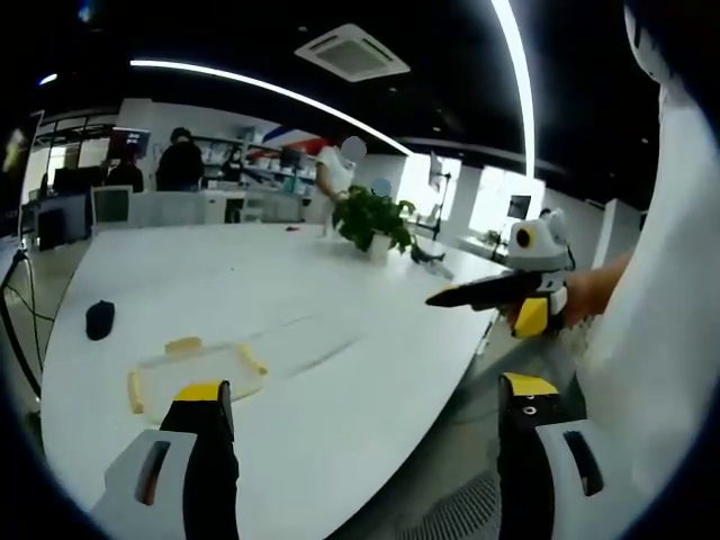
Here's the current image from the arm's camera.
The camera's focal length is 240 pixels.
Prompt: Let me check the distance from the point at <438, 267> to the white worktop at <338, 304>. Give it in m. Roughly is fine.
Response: 0.61 meters.

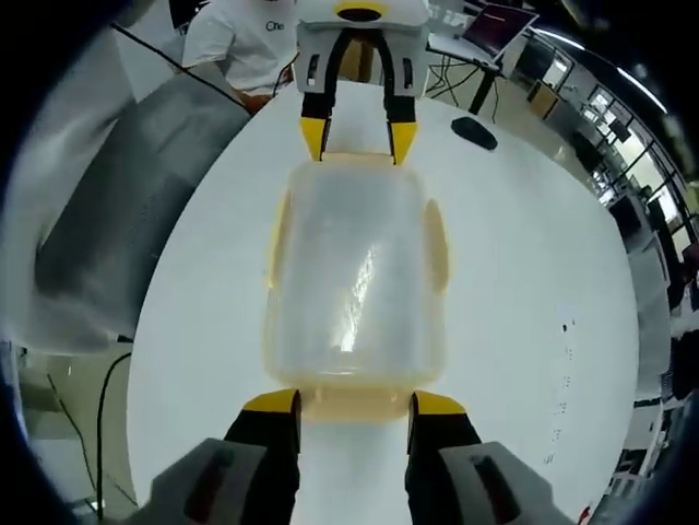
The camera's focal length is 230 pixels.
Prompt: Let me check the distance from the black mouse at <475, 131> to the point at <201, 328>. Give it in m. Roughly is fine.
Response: 0.55 meters.

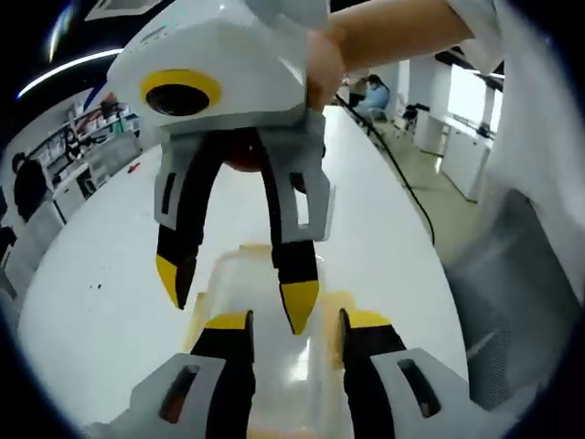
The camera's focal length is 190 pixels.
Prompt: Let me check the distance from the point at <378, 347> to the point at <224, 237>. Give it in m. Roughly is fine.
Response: 0.29 meters.

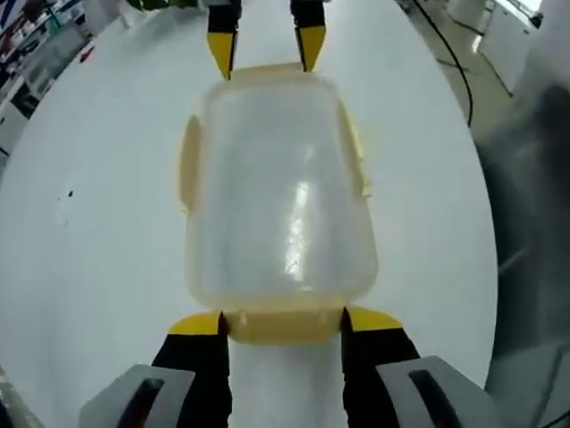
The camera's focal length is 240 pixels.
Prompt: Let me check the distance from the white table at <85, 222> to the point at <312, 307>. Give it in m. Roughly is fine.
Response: 0.31 meters.

